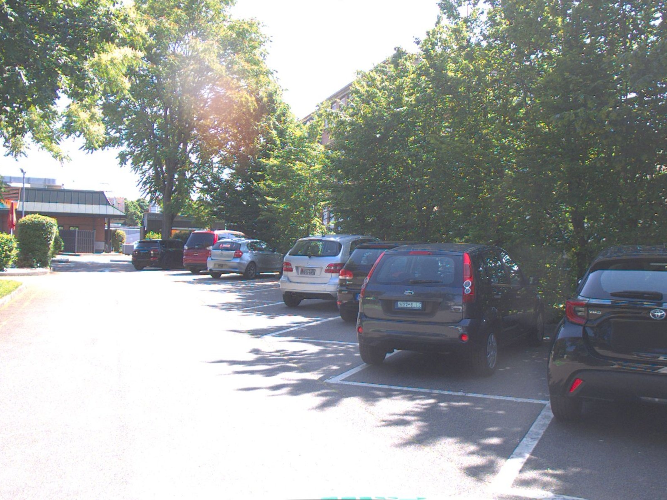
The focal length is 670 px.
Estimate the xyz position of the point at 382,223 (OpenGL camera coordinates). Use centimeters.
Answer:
(140, 74, -1935)

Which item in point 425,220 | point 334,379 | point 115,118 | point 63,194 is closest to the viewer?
point 334,379

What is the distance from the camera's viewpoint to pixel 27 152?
20.9m

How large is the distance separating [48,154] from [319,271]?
485 inches

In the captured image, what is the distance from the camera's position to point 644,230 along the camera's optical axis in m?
9.95

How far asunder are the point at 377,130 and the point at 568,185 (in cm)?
660

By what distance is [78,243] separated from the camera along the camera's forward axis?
55420 millimetres

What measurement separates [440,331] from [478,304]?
0.51 m

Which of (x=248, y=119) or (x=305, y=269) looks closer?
(x=305, y=269)

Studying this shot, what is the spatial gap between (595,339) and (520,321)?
328cm

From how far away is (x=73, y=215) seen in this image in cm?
5836

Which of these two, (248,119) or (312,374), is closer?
(312,374)

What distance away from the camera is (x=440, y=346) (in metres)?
7.46

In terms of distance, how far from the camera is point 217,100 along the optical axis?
36.4 meters

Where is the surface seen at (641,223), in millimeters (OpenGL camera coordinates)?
(4791, 390, -10435)

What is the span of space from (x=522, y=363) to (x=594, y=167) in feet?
10.7

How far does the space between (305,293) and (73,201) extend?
166ft

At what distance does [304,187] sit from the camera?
26.1 metres

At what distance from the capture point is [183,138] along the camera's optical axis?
1685 inches

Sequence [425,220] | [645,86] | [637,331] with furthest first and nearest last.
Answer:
[425,220] > [645,86] > [637,331]

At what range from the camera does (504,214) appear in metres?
12.9

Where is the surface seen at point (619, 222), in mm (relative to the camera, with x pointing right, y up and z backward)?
(4554, 411, -10690)
